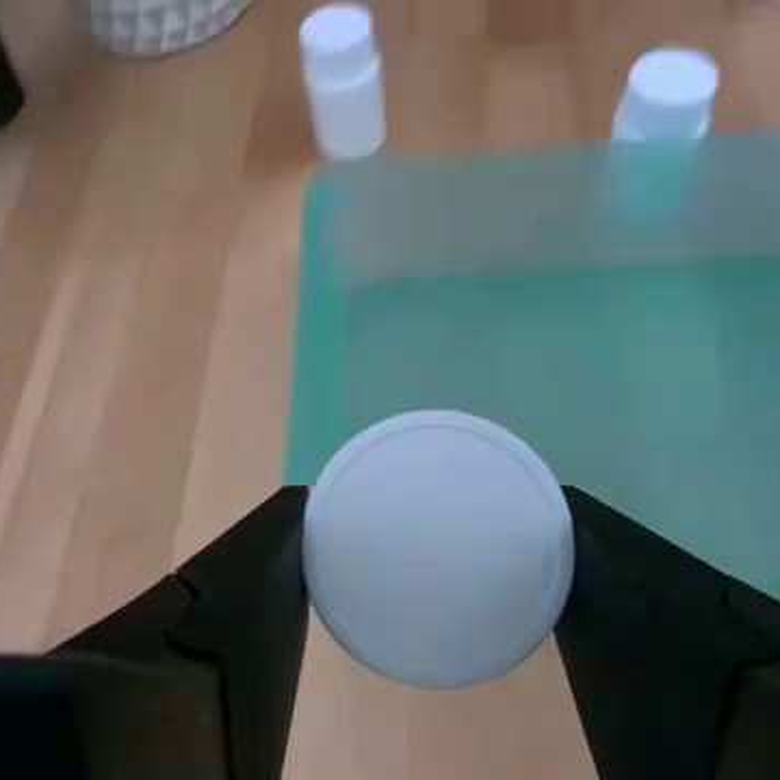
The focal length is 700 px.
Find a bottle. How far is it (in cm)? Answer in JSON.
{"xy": [341, 53], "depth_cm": 34.5}
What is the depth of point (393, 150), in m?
0.400
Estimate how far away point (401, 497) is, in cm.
9.1
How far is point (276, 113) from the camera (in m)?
0.430
